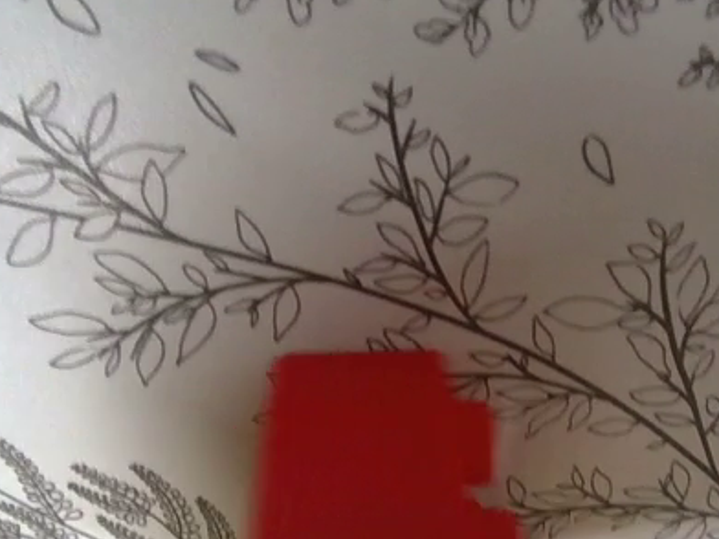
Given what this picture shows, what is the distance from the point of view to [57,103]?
67mm

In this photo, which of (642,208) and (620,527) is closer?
(642,208)

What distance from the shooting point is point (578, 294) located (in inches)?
3.06

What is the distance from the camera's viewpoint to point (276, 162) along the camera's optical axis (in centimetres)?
7.0

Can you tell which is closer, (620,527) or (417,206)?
(417,206)

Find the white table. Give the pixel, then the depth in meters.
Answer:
[347, 72], 0.066 meters

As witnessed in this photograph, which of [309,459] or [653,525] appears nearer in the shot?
[309,459]

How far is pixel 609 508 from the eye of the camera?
0.09 m

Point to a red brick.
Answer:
(373, 495)

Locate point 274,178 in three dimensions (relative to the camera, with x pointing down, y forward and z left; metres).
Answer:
(-0.009, 0.071, 0.008)

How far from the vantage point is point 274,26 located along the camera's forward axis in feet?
0.21

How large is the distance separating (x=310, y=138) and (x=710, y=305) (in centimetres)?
4.8

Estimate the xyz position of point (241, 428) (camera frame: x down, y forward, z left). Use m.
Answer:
(0.019, 0.086, 0.014)

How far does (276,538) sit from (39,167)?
0.136 feet

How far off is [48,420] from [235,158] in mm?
41

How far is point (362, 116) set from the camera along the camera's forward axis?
0.07m

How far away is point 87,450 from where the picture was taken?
8.7 centimetres

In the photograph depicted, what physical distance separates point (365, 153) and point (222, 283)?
2.1cm

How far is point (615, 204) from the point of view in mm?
73
